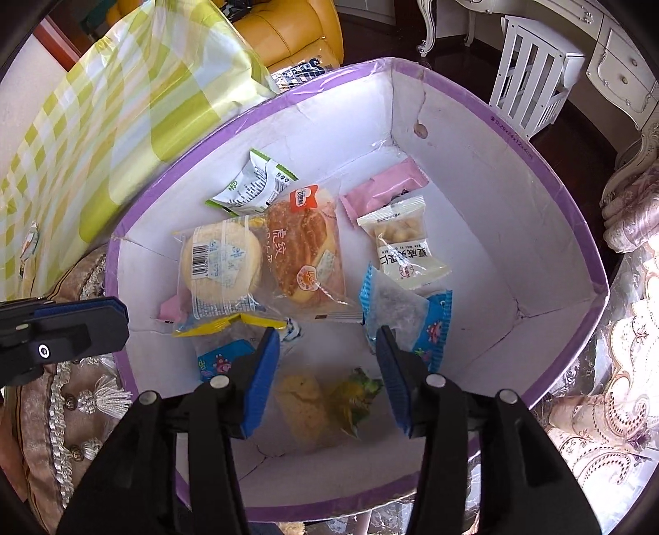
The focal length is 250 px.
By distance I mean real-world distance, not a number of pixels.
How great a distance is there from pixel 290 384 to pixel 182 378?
0.099 meters

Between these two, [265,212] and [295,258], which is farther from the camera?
[265,212]

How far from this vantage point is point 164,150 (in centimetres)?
14.8

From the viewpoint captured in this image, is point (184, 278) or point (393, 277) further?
point (393, 277)

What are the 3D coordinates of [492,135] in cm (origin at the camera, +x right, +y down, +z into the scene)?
(11.5, -9.5, 13.1)

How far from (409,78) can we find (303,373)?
0.264 metres

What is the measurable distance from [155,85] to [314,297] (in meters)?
0.317

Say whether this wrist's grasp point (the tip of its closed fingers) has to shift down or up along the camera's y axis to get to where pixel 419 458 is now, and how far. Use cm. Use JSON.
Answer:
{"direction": "down", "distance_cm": 6.3}

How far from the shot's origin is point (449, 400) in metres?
0.063

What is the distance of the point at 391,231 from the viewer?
21.3 centimetres

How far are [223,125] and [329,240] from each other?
12.8 cm

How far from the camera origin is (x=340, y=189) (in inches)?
10.01

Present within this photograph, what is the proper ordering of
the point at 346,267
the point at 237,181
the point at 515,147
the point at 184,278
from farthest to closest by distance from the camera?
the point at 346,267 → the point at 237,181 → the point at 184,278 → the point at 515,147

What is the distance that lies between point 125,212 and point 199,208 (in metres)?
0.074

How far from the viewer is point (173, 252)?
0.237 m

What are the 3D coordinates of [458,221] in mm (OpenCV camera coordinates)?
(126, -48, 220)

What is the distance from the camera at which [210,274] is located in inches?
6.75

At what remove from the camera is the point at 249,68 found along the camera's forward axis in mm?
142

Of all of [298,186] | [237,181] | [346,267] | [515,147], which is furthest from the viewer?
[298,186]

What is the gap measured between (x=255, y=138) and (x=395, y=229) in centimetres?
14.3

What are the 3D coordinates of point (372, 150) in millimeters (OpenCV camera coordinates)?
(48, -134, 257)

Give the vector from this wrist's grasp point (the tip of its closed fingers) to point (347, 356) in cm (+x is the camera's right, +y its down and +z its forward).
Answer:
(1.4, 3.4, 7.3)

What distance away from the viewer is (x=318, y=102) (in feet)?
0.571

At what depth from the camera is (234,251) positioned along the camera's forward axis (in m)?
0.178

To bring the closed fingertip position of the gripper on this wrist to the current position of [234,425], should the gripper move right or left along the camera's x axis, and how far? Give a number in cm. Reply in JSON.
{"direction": "left", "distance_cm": 2.9}

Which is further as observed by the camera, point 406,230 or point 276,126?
point 406,230

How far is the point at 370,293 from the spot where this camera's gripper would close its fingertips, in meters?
0.065
